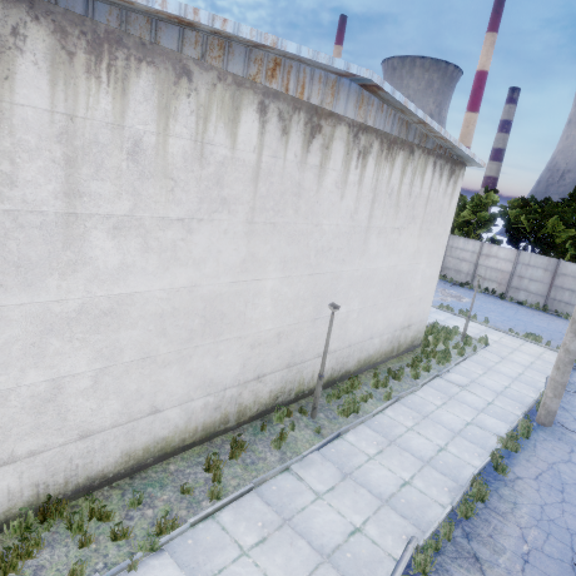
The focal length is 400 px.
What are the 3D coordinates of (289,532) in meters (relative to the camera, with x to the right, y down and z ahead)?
(0.07, 4.56, 7.69)

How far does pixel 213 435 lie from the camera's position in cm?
989

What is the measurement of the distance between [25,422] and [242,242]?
4.82 meters

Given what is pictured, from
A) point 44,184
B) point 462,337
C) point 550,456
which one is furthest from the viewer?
point 462,337

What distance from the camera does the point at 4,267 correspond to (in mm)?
5849

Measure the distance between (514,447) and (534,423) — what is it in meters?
2.32

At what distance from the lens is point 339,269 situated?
37.6ft

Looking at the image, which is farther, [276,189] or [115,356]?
[276,189]

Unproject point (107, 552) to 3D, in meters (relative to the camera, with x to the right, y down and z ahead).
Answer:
(-2.91, 4.30, 6.94)

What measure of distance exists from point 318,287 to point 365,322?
3.20 meters

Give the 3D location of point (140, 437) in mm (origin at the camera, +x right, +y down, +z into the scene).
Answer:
(-2916, 2987, 8411)

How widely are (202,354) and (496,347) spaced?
15.8 m

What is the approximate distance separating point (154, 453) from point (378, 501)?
4.88 metres

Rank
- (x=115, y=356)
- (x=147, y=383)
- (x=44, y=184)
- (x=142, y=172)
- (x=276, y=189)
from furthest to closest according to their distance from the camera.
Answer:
(x=276, y=189) → (x=147, y=383) → (x=115, y=356) → (x=142, y=172) → (x=44, y=184)

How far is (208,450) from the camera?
9.54m

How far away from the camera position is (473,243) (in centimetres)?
3125

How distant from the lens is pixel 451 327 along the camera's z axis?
20.9 meters

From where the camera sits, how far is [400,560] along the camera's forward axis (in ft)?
23.9

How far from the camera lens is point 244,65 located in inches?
290

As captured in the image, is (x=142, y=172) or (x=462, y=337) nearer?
(x=142, y=172)

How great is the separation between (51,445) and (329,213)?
7561 millimetres

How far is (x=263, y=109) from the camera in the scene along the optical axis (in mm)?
7943

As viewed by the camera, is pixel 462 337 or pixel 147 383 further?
pixel 462 337
